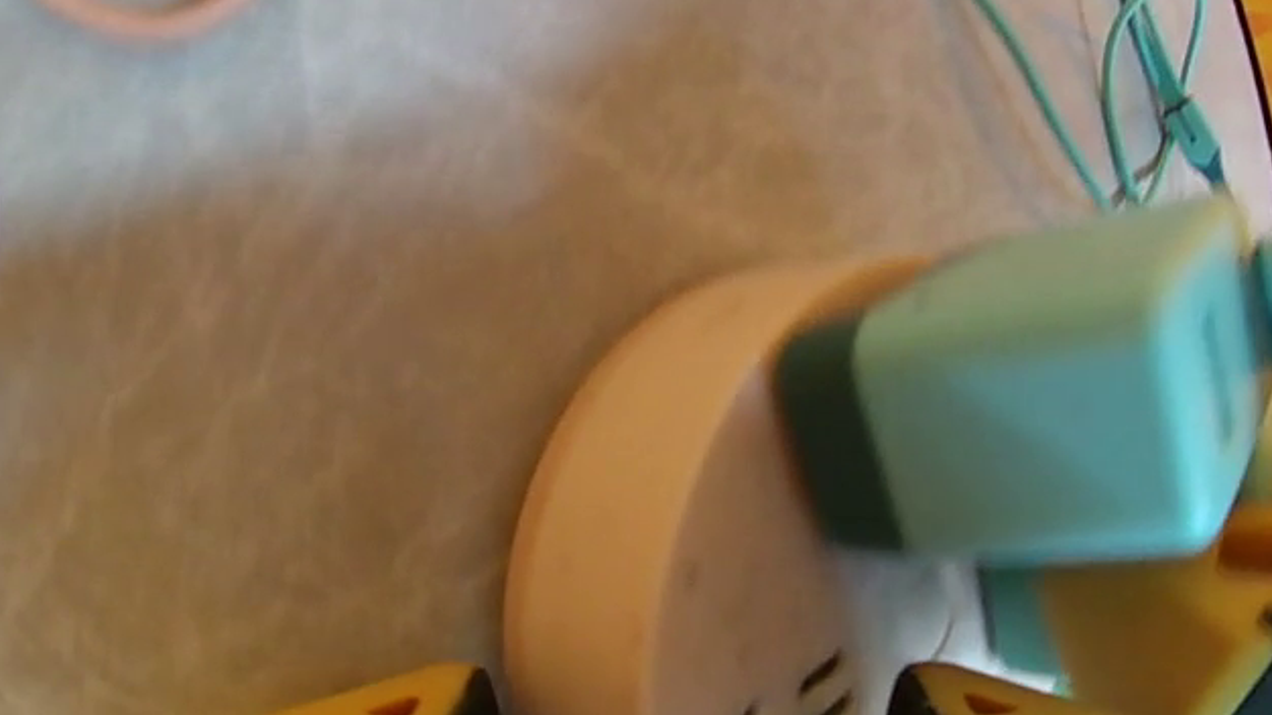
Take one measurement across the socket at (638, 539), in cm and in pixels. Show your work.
True span ≈ 3.7 cm
Endpoints: (518, 526), (831, 562)
Span in pixels = sqrt((831 - 518)^2 + (562 - 526)^2) = 315 px
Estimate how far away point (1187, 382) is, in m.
0.062
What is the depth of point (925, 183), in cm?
16.4
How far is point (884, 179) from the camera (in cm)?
15.6
